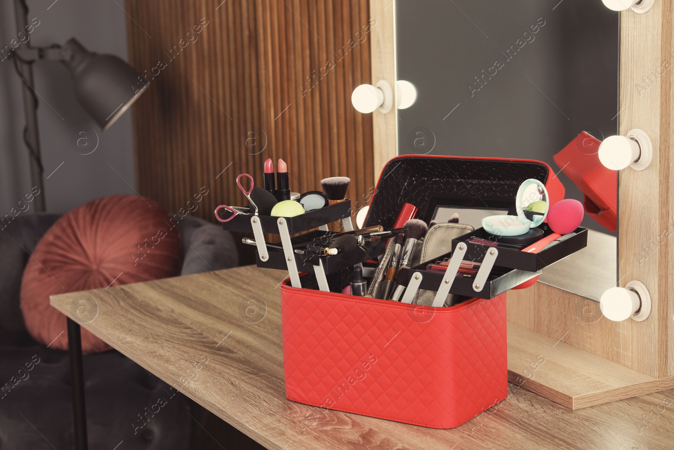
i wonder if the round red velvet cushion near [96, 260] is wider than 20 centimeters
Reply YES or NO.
YES
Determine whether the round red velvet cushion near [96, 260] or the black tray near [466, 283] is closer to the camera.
the black tray
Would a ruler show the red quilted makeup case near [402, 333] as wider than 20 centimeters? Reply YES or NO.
YES
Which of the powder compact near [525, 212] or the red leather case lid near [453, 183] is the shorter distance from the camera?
the powder compact
